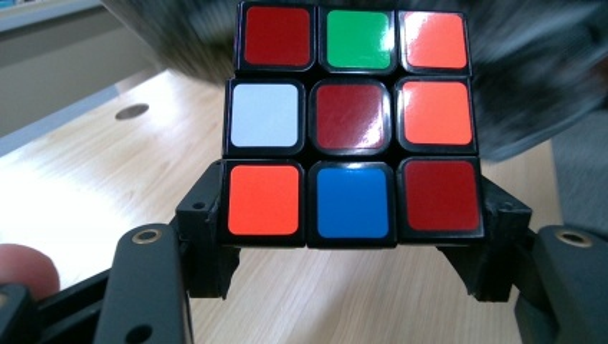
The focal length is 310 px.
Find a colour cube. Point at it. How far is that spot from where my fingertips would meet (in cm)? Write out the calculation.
Where the fingertips would meet: pixel (331, 177), depth ≈ 11.2 cm
Colour cube: pixel (349, 154), depth ≈ 7.7 cm
Ahead = object depth - fingertip depth = 7.7 - 11.2 = -3.5 cm
Right of the fingertips ≈ 0.1 cm
Down from the fingertips ≈ -0.6 cm
Straight-line distance = √(ahead² + right² + down²) = √((-3.5)² + 0.1² + (-0.6)²) = 3.6 cm
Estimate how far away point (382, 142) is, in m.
0.078
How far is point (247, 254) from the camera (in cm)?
22.8
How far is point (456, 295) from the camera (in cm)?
18.4
